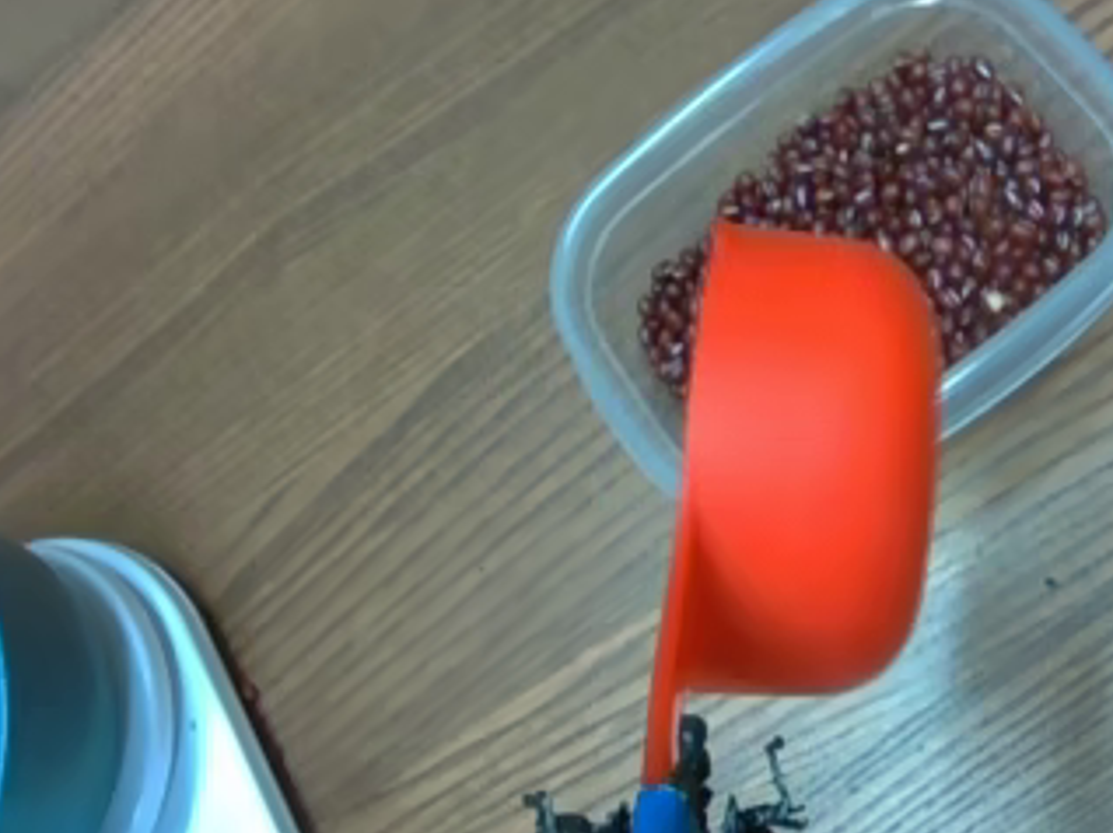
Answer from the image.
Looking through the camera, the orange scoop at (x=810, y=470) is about 11.8 cm away.
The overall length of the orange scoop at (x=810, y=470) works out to 5.2 cm.
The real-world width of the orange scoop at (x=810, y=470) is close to 2.7 cm.
